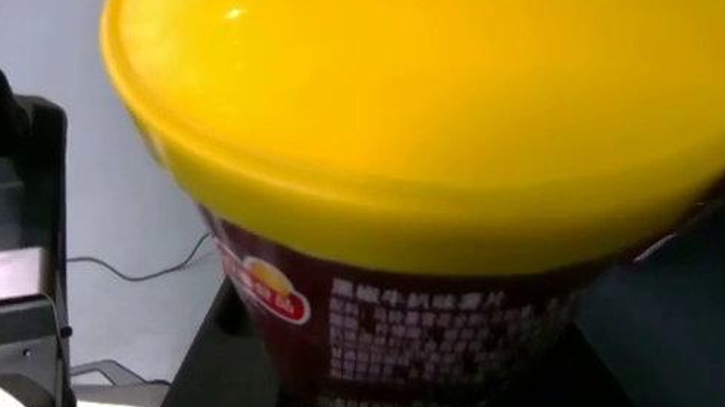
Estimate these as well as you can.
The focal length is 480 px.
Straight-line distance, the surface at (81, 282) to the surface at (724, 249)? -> 1.227 meters
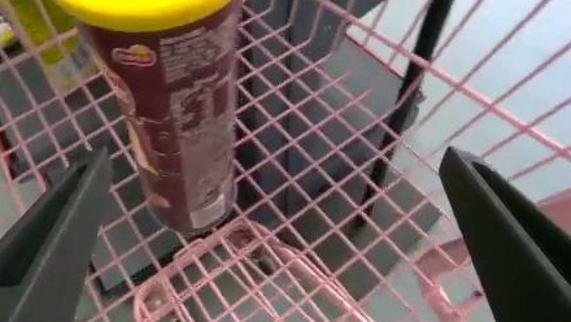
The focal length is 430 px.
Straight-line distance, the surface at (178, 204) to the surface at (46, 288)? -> 0.169 meters
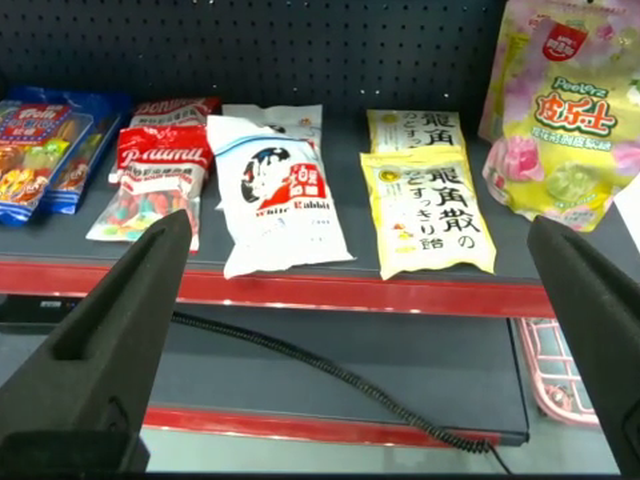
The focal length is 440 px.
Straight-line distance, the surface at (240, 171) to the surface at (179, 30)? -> 0.225 meters
